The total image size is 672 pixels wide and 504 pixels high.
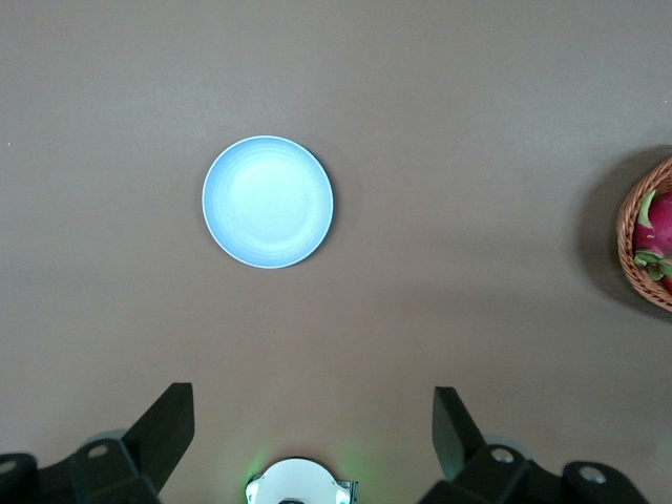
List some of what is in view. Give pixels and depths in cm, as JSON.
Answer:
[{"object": "wicker basket", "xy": [627, 233], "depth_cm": 56.4}]

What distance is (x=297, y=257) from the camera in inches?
24.86

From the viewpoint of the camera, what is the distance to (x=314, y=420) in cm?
71.7

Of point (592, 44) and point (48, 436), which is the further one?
point (48, 436)

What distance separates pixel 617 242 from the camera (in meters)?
0.575

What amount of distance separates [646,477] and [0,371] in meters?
1.160

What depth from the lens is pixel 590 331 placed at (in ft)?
2.184

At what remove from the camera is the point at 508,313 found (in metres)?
0.663

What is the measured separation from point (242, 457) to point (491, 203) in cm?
62.1

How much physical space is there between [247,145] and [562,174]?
478 mm

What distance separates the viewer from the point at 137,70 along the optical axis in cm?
60.3

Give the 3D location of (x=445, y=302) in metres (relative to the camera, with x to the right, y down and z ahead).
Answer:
(0.173, 0.076, 0.663)

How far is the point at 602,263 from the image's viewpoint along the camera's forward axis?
0.641 meters

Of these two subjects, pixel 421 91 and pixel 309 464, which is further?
pixel 309 464

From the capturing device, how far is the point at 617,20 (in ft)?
1.865

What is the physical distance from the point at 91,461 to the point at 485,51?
653 millimetres

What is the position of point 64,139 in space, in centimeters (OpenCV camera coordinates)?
(-42.7, -18.2, 62.7)

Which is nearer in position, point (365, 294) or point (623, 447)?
point (365, 294)
